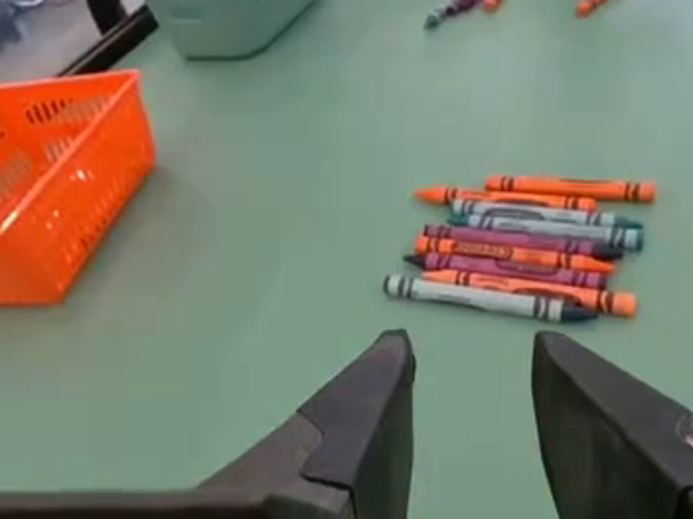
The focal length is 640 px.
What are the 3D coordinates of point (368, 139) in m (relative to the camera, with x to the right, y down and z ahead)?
(0.014, -0.075, 0.399)

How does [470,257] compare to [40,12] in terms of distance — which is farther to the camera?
[40,12]

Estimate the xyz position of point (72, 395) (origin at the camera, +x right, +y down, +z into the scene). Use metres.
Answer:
(-0.122, 0.061, 0.302)

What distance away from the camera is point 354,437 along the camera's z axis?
69 mm

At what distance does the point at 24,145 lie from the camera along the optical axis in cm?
45.3

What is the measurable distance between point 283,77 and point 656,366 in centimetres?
35.3

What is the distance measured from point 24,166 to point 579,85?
14.64 inches

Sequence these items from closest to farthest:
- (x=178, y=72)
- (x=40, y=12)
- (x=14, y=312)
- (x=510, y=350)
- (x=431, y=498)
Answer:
1. (x=431, y=498)
2. (x=510, y=350)
3. (x=14, y=312)
4. (x=178, y=72)
5. (x=40, y=12)

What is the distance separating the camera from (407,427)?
9.0cm

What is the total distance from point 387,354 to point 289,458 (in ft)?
0.110

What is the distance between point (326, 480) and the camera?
0.200 ft

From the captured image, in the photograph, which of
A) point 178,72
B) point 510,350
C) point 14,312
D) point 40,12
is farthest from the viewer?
point 40,12

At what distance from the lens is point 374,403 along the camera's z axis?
0.256 ft

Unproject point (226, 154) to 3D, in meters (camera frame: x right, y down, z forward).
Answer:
(-0.077, -0.068, 0.425)

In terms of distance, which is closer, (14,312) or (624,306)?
(624,306)

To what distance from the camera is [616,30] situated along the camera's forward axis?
0.423 meters

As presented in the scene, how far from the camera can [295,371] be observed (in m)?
0.278

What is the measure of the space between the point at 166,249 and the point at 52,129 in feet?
0.478

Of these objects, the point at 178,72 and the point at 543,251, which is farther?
the point at 178,72

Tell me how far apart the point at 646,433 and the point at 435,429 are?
0.586 ft

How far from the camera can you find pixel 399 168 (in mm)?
367

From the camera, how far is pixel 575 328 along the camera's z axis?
0.257 m

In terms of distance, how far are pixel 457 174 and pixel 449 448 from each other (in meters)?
0.168
